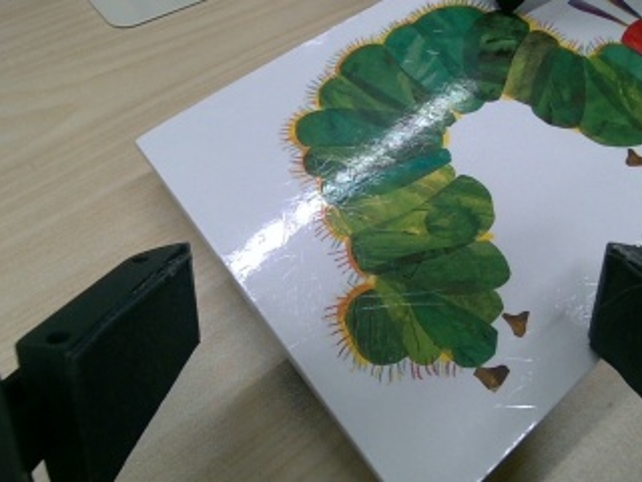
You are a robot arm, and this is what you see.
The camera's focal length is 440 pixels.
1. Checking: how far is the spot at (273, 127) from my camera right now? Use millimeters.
129 mm
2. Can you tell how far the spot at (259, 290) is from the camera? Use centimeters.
10.0 cm
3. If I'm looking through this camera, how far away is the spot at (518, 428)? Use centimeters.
8.2 cm
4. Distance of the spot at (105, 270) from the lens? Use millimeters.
136 mm
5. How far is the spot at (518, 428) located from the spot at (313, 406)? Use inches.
1.9 in
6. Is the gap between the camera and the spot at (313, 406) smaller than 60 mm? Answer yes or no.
no
